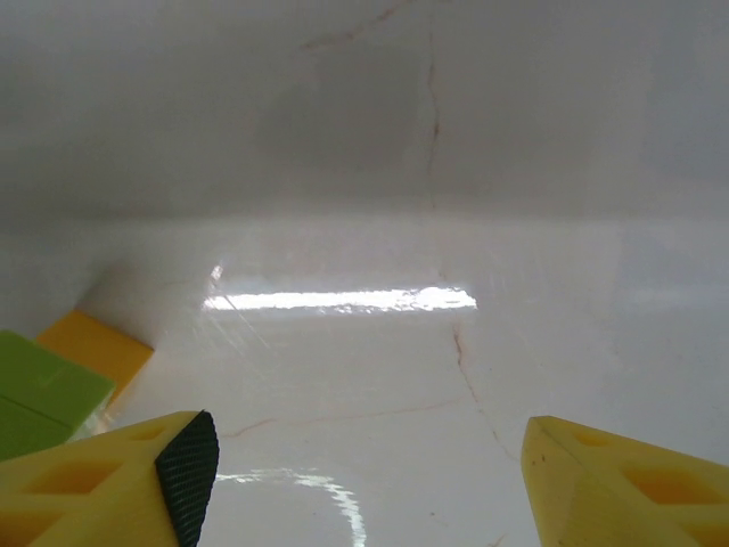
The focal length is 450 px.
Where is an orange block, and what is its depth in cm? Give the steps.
Pixel: (97, 348)
Opposite edges: (62, 317), (133, 377)
Apparent size = sqrt((133 - 62)^2 + (377 - 317)^2) = 93 px
True size ≈ 3.3 cm
Distance from the camera = focal length * true size / apparent size = 450 * 3.3 / 93 = 16.0 cm
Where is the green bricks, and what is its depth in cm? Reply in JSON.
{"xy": [46, 393], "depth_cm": 12.3}
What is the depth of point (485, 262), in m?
0.15
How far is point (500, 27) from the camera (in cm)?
12.5
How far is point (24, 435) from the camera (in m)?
0.11
